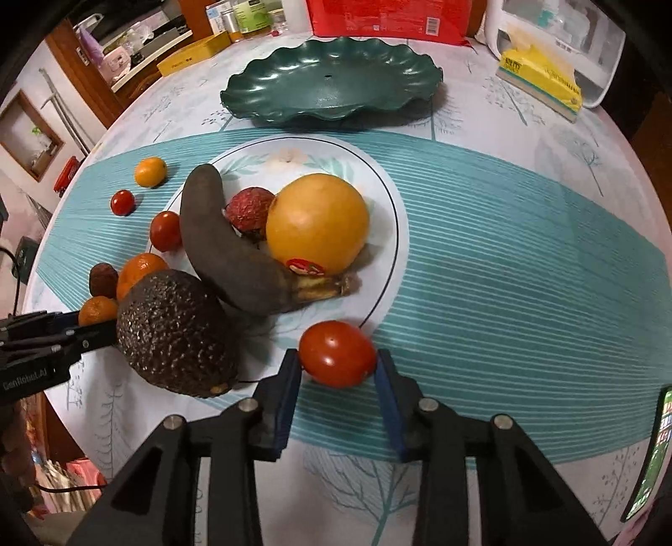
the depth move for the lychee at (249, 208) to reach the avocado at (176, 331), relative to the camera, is closer
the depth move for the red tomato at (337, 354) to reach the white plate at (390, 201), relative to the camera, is farther
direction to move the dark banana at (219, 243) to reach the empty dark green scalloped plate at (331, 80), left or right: right
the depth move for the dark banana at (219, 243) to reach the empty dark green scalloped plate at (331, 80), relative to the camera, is farther
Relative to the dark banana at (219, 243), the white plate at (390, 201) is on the right in the image.
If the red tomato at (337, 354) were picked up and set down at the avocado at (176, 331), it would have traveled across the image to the left.
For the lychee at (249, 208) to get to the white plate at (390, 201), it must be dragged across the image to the right.
